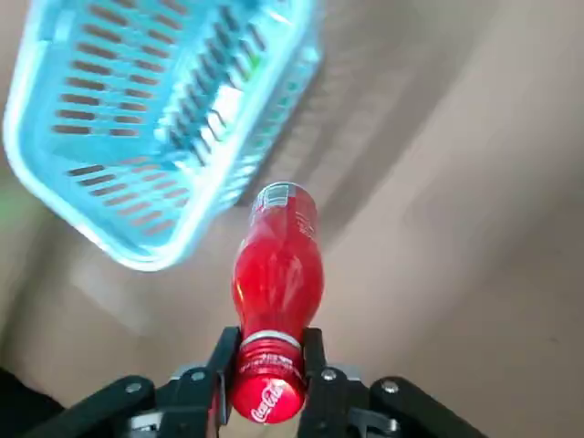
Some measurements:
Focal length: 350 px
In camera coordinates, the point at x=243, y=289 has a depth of 16 cm.
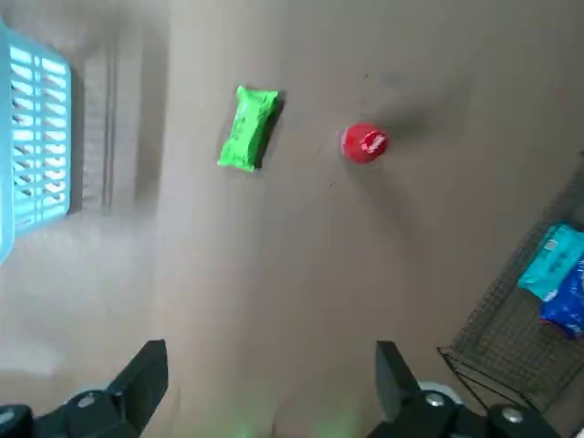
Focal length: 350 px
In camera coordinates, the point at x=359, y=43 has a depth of 52 cm.
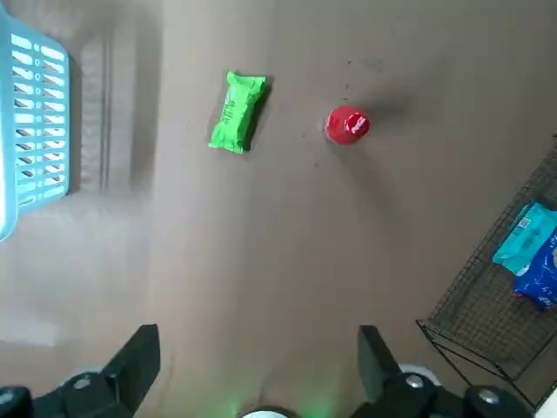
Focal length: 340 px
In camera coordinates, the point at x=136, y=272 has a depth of 62 cm.
